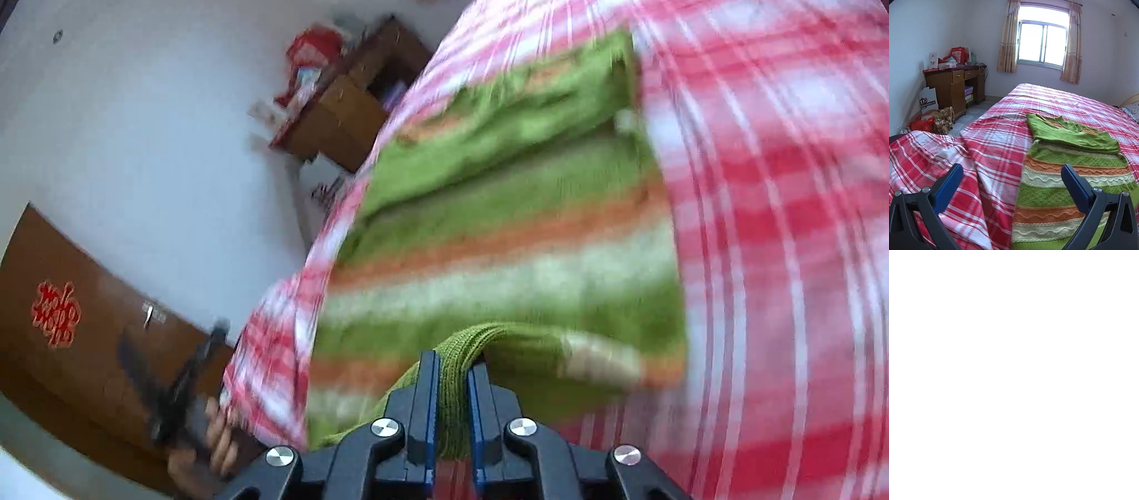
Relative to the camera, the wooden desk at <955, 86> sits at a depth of 1.40 meters.
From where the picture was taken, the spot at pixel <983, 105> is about 2.20 meters away.
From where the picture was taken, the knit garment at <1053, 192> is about 0.21 meters away.
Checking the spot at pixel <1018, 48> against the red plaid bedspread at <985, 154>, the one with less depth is the red plaid bedspread at <985, 154>.
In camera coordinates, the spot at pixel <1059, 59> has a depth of 1.96 meters.
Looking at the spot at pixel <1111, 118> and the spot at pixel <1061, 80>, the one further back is the spot at pixel <1061, 80>.
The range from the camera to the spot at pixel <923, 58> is 1.15 meters.
